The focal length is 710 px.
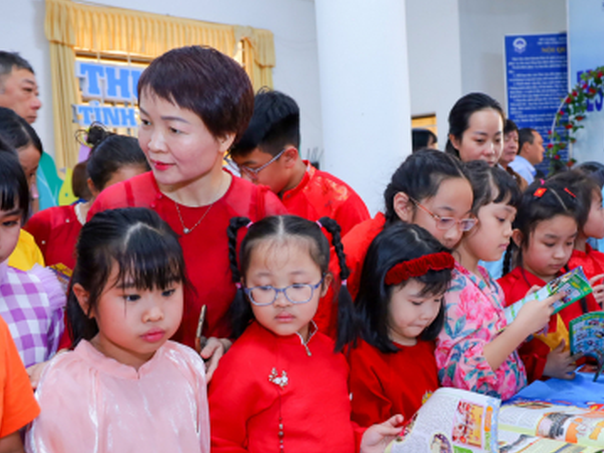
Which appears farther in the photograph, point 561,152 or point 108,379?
point 561,152

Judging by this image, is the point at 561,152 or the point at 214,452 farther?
the point at 561,152

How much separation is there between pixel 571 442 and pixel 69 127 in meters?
7.02

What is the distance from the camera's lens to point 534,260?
2.17 meters

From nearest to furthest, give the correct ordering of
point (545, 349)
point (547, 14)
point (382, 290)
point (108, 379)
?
point (108, 379), point (382, 290), point (545, 349), point (547, 14)

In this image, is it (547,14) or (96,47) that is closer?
(96,47)

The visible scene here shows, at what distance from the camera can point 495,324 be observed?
1813mm

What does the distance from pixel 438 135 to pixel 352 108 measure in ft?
17.6

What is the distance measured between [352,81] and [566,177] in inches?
67.9

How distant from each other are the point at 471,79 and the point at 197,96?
7.88 m

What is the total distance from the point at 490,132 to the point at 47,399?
2.26 m

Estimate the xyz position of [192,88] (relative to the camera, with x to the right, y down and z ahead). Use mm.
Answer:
(-235, -300, 1612)

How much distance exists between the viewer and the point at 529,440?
1.54 m

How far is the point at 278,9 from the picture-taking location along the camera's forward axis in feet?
31.6

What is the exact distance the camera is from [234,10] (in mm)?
9176

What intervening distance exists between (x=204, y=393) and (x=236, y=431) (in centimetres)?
11

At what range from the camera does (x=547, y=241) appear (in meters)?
2.13

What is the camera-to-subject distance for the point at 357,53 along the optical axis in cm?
386

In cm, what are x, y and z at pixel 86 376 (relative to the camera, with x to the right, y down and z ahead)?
(-40, 28, 136)

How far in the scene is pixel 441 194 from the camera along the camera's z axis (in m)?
1.93

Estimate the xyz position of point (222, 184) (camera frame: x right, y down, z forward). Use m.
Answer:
(-0.19, -0.10, 1.79)

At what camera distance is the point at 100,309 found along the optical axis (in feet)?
4.53

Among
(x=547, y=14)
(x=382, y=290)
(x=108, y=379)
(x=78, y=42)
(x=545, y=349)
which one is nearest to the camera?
(x=108, y=379)
